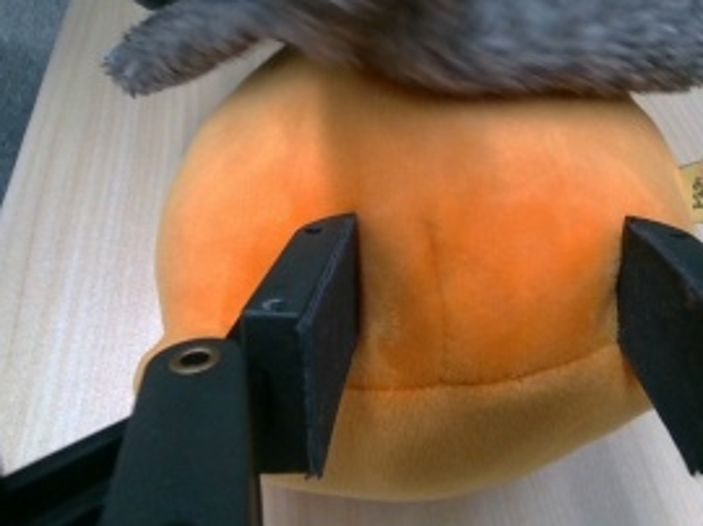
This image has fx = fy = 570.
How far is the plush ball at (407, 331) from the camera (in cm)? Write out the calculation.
Real size ≈ 6.8 cm
Opposite edges: (383, 497), (441, 100)
Apparent size = √((441 - 383)² + (497 - 100)²) = 401 px
Distance = focal length · real size / apparent size = 570 · 6.8 / 401 = 9.7 cm
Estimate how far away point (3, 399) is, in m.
0.152
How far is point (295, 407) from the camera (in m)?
0.067
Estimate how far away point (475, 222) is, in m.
0.090
